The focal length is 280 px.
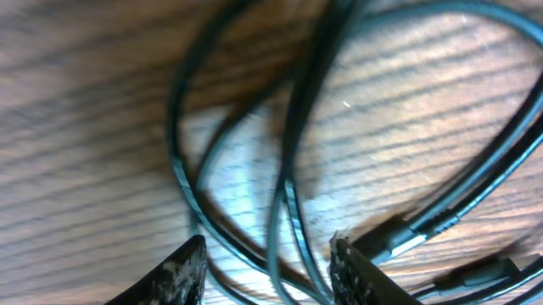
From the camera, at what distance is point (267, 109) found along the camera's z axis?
87mm

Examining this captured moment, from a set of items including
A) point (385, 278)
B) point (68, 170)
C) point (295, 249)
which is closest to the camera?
point (385, 278)

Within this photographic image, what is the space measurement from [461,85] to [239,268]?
112 mm

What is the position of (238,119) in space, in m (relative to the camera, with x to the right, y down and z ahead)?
(-0.011, -0.011, 0.088)

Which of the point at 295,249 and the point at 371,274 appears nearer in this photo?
the point at 371,274

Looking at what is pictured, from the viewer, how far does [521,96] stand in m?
0.095

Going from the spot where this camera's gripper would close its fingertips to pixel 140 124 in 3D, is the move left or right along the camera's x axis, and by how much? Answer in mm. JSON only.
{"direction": "left", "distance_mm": 40}

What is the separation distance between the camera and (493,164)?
0.353ft

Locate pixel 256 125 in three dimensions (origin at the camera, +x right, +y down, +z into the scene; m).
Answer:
(-0.005, -0.009, 0.090)

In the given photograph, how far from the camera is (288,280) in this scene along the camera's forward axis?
0.129m

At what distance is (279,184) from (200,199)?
3.0 centimetres

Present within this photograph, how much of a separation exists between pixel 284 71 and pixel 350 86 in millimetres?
22

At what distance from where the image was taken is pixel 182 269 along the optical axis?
0.230 ft

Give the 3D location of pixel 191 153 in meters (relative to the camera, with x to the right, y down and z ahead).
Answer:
(-0.027, 0.000, 0.092)

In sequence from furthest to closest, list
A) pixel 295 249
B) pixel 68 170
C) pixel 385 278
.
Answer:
pixel 295 249, pixel 68 170, pixel 385 278

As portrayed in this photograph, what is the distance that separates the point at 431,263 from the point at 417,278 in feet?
0.040

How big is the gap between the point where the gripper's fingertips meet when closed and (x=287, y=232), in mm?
21

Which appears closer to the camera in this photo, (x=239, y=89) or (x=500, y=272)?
(x=239, y=89)

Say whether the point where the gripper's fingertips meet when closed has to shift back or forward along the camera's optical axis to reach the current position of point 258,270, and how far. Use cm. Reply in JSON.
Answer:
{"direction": "forward", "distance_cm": 2.7}

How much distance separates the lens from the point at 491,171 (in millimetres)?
110

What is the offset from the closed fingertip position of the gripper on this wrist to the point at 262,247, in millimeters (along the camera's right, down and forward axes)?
(-3, 7, 23)

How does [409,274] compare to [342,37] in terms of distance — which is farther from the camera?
[409,274]

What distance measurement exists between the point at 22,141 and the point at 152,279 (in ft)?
0.207

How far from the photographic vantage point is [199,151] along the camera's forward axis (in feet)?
0.302

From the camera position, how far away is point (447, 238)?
12.9 centimetres

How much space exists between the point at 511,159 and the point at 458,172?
0.065ft

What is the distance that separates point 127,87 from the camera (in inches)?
3.12
